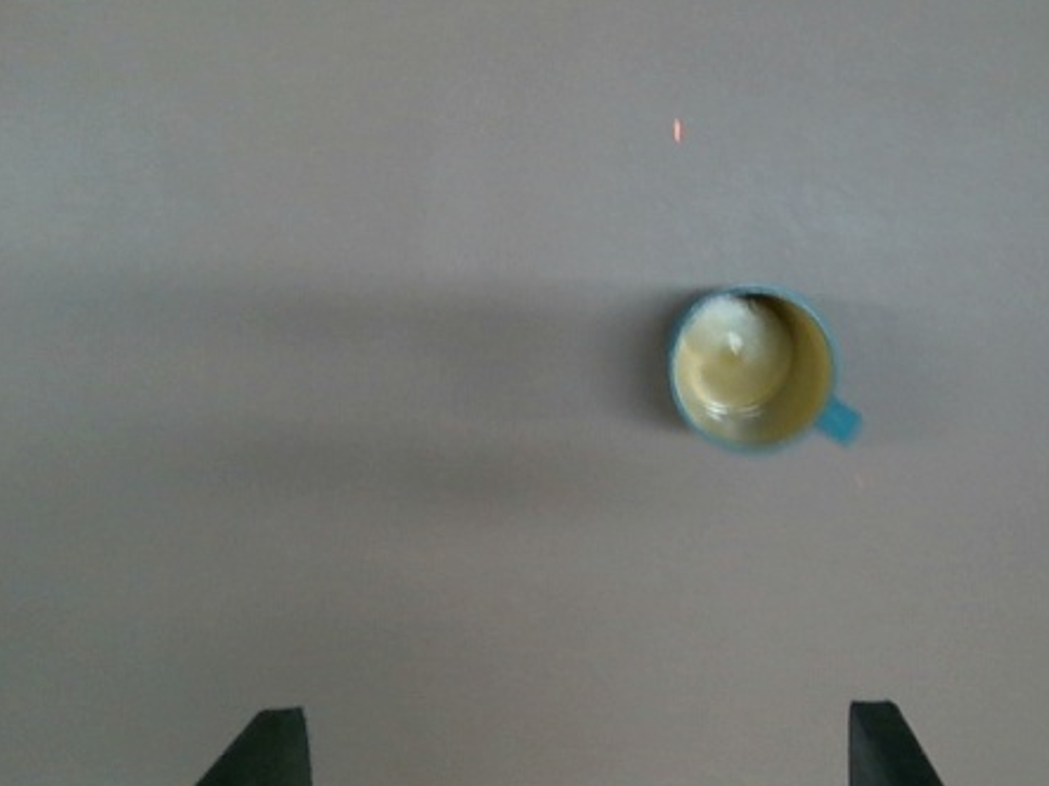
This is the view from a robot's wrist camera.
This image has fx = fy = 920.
- the cup measured width: 9.5 cm
- 3D distance between the cup @ <754, 349> and the handle @ <837, 420>: 6.4 cm
- distance camera to the handle: 53.7 cm
